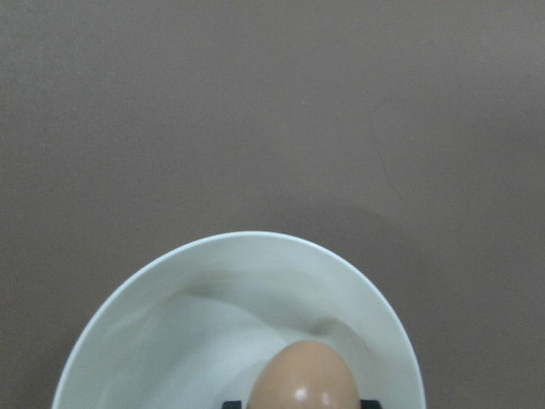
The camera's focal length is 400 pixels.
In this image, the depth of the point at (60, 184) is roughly 166 mm.
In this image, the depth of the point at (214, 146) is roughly 190 mm.
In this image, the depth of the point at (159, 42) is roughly 197 mm.
